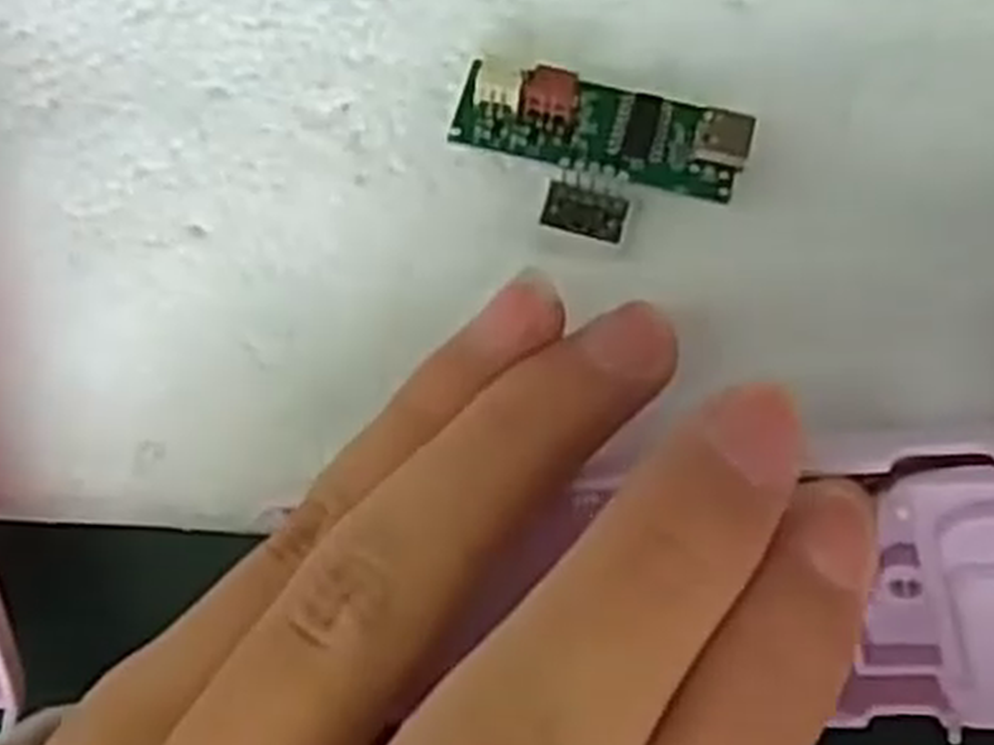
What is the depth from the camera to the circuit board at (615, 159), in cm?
17.1
